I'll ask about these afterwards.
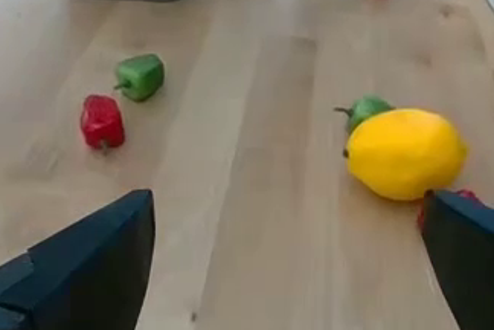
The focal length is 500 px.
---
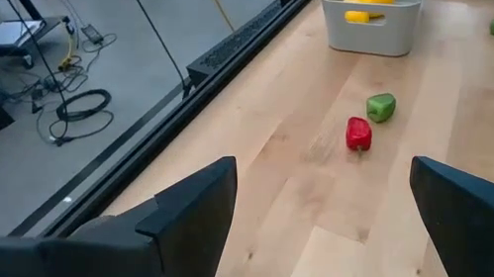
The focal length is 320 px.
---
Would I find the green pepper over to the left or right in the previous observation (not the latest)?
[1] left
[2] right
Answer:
1
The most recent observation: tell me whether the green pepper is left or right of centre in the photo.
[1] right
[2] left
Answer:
1
